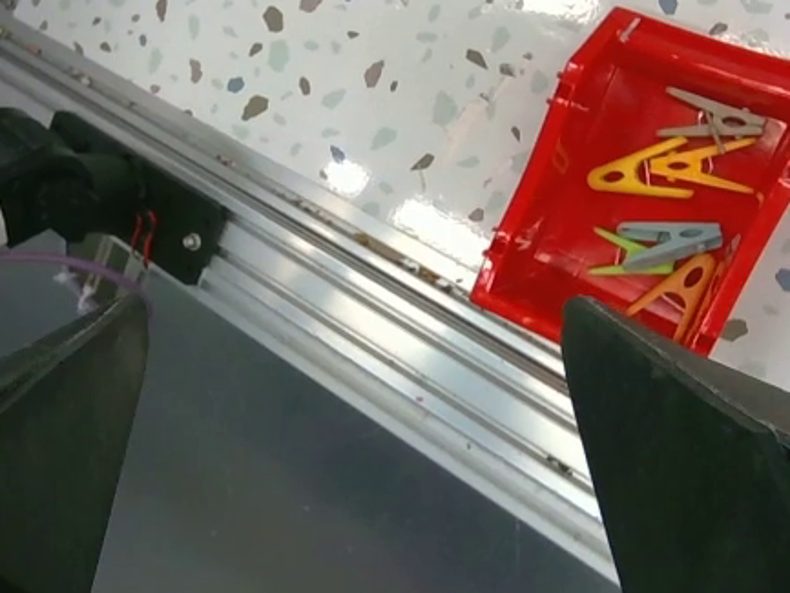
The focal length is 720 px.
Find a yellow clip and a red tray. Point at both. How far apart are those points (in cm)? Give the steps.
Yellow clip: pixel (613, 176), depth ~ 42.3 cm
Red tray: pixel (610, 106), depth ~ 42.6 cm
Offset in the image plane ~ 4.1 cm
Depth offset = 42.6 - 42.3 = 0.3 cm
Total distance = sqrt(offset in the image plane**2 + depth offset**2) = sqrt(4.1**2 + 0.3**2) = 4.1 cm
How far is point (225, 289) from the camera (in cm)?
55.6
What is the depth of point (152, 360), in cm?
59.1
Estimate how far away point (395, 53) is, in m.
0.49
